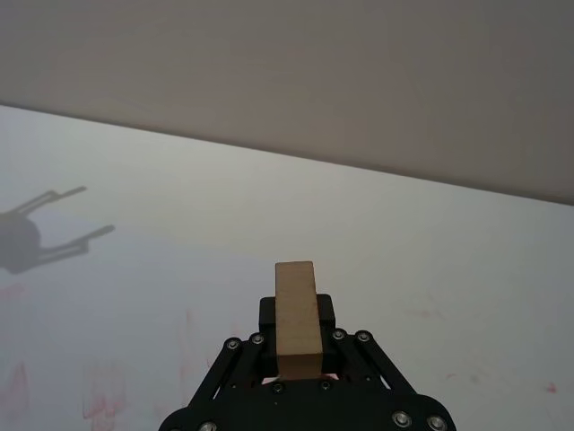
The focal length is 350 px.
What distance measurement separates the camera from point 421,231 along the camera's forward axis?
1.086ft

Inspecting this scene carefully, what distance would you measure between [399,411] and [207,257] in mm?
234

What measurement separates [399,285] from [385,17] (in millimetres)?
235

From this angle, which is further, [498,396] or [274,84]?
[274,84]

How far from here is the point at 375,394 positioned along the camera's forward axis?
0.342 ft

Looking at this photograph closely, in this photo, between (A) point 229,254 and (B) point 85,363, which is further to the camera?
(A) point 229,254

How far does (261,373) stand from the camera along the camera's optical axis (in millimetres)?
138

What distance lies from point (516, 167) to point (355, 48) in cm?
20.8

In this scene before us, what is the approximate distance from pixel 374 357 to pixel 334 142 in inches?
12.67

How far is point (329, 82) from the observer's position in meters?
0.37

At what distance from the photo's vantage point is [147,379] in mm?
224

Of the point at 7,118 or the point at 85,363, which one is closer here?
the point at 85,363

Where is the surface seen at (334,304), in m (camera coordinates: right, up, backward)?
(0.035, -0.068, -0.269)

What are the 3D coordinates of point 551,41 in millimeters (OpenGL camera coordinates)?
(215, 142, -286)

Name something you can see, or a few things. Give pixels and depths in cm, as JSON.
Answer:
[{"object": "stamp", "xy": [296, 316], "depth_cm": 14.5}]

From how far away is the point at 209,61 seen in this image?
40.4 centimetres

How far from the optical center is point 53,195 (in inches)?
14.94

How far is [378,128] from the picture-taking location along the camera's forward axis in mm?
389
